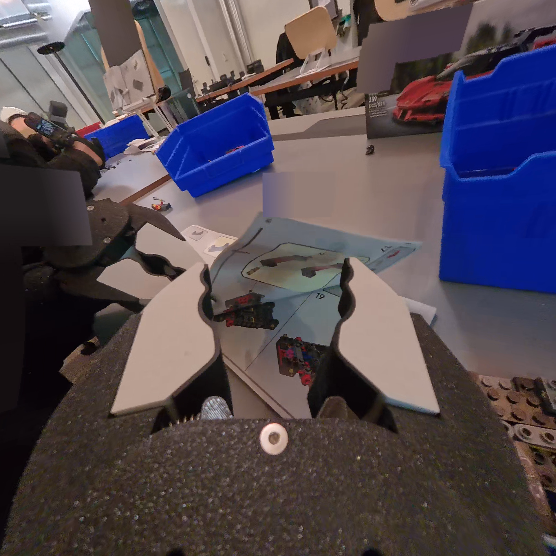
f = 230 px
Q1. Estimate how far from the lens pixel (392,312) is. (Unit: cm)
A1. Somewhere near 8.8 cm.

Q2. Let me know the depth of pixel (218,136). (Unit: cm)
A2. Roughly 65.2 cm.

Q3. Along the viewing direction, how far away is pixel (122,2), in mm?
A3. Its depth is about 794 mm.

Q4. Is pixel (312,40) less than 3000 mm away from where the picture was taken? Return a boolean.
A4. true

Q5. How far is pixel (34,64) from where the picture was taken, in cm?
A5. 455.3 cm, roughly.

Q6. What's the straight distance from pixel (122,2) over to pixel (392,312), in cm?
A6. My estimate is 131.7 cm.

